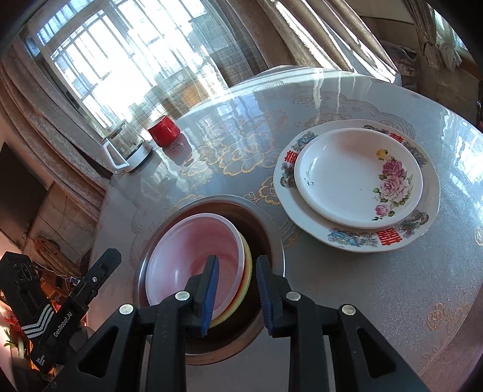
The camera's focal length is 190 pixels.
- the rose-patterned plate seen at (358, 177) distance to camera: 18.8 centimetres
- depth to the larger decorated plate seen at (348, 238): 13.4 centimetres
- depth of the red mug seen at (164, 130): 52.1 centimetres
- Euclidean distance the spot at (341, 240) to the pink-and-white bowl seen at (193, 250): 14.7 centimetres
- true distance the red mug seen at (164, 130) to the metal bowl seen at (272, 238): 51.7 centimetres
- the metal bowl seen at (272, 238) camera depth: 14.7 centimetres
- depth at the pink-and-white bowl seen at (193, 250): 18.8 centimetres
- the spot at (110, 272) or the spot at (298, 310) farther away: the spot at (110, 272)
